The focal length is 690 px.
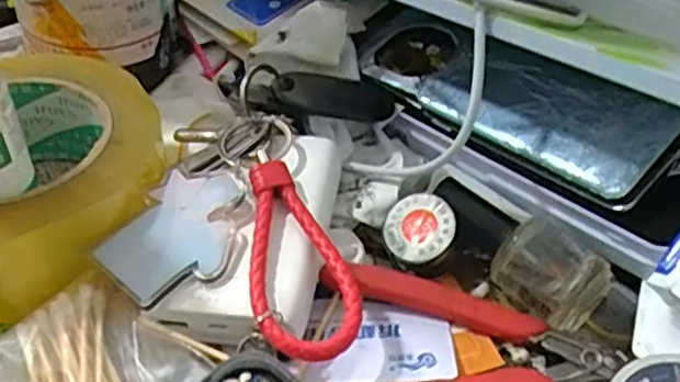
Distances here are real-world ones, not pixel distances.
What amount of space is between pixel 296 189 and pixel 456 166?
0.08m

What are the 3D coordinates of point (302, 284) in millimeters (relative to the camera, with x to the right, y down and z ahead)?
(-15, 36, 265)

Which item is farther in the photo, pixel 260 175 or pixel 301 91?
pixel 301 91

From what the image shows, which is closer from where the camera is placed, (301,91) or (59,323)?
(59,323)

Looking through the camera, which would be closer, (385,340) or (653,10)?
(385,340)

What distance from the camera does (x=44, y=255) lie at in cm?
26.3

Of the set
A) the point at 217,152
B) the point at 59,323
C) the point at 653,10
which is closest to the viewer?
the point at 59,323

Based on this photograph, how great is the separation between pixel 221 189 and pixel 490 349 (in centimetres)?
12.5

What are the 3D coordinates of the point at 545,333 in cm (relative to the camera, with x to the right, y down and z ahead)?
(7.9, 5.5, 26.5)

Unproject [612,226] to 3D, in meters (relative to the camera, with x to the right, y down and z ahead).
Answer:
(0.108, 0.014, 0.273)

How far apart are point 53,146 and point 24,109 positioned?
0.91 inches

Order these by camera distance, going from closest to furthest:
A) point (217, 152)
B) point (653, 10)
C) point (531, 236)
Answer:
point (531, 236)
point (217, 152)
point (653, 10)

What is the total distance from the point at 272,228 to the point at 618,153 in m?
0.14

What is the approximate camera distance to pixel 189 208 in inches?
10.88

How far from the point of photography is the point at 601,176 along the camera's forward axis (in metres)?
0.28

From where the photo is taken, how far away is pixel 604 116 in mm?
294

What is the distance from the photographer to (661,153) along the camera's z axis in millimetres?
276

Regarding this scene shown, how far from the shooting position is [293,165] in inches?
11.77

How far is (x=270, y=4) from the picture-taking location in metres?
0.41

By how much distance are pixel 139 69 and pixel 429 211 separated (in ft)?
0.63

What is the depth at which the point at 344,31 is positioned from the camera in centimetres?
35.6

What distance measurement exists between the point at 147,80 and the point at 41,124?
0.239 feet

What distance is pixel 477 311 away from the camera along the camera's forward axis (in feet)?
0.89
